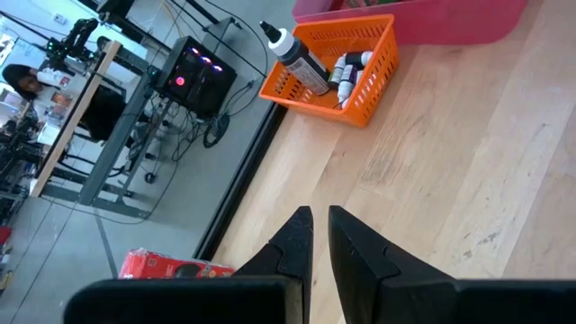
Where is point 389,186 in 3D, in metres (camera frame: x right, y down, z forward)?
(0.094, 0.021, 0.278)

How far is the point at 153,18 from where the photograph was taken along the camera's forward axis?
293.6 cm

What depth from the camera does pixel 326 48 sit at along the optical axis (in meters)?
0.385

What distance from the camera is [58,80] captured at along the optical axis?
2381 mm

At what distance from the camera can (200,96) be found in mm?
2327

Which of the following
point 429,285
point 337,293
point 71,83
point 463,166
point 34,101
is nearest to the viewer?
point 429,285

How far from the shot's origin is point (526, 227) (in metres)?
0.200

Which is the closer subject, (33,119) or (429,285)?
(429,285)

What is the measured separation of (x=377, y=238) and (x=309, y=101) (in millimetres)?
337

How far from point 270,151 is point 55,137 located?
244.6cm

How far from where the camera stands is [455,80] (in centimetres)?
27.4

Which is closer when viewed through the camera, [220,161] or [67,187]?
[220,161]

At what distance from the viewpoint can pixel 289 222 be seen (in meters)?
0.090

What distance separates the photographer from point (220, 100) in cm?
242.5

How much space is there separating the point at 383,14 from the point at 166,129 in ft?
10.092

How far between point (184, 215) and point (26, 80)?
6.075 feet

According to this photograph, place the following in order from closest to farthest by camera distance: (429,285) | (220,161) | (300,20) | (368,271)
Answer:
(429,285)
(368,271)
(300,20)
(220,161)

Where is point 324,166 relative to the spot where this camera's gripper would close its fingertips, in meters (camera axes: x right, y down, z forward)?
(0.030, -0.017, 0.230)

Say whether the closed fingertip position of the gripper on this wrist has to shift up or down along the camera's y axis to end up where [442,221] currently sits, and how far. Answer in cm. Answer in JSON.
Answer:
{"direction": "down", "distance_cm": 2.7}

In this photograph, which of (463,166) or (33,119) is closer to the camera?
(463,166)

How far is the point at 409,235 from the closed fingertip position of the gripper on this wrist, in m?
0.172

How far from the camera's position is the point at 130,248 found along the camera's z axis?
2539 mm

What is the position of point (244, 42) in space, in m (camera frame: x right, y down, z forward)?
(-0.411, -1.093, 2.599)

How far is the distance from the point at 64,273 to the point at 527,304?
4.465 metres

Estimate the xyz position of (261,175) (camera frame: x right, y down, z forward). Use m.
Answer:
(-0.040, 0.014, 0.408)

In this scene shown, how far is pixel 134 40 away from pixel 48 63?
2.258ft

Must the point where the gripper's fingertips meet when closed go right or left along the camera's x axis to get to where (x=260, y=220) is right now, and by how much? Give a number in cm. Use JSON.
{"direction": "left", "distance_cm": 4.8}
